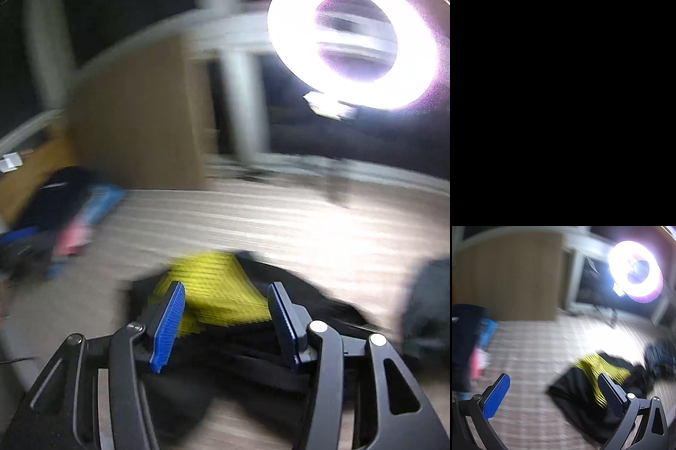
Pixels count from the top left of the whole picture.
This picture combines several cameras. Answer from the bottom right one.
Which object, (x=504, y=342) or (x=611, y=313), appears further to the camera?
(x=611, y=313)

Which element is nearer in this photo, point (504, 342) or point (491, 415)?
point (491, 415)

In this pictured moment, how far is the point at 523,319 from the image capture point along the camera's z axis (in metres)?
0.432

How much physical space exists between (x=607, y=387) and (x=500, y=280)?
0.440 m

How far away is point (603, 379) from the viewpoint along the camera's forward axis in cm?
9.8

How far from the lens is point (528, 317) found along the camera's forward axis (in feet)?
1.417

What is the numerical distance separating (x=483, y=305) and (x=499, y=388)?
41.7cm

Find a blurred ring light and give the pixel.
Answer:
[635, 271]

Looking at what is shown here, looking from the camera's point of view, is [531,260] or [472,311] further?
[531,260]

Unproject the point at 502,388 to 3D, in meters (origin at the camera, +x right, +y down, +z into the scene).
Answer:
(-0.060, 0.050, 0.083)

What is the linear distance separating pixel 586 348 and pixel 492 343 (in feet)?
1.130

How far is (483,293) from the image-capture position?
306mm

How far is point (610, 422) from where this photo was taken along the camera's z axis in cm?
15.2

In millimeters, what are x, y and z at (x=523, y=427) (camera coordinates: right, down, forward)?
(-88, 207, 165)

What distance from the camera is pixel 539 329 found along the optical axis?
416 millimetres

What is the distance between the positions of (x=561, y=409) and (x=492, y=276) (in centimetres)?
49.0

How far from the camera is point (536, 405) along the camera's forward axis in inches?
8.47

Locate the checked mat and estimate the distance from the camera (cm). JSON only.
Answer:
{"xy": [528, 350], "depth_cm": 33.3}

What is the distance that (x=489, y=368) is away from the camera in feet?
0.819
